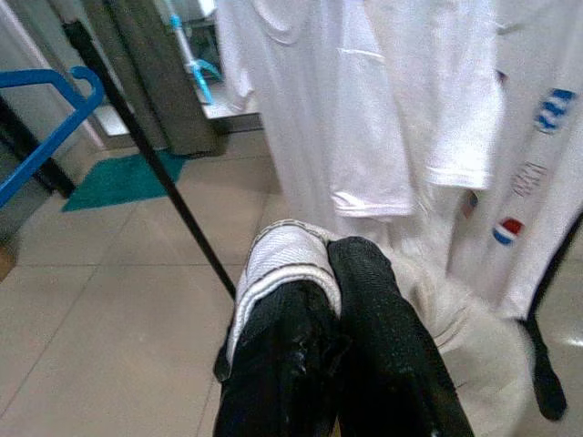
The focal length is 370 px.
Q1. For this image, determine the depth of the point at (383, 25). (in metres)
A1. roughly 0.336 m

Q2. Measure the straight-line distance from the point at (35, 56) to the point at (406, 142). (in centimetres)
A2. roughly 169.4 cm

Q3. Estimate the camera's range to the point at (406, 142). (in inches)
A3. roughly 16.3 in

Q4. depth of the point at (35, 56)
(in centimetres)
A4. roughly 150.6 cm

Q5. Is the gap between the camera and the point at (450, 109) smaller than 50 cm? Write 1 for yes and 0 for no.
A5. 1

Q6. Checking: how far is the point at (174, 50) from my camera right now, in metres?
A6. roughly 1.214 m

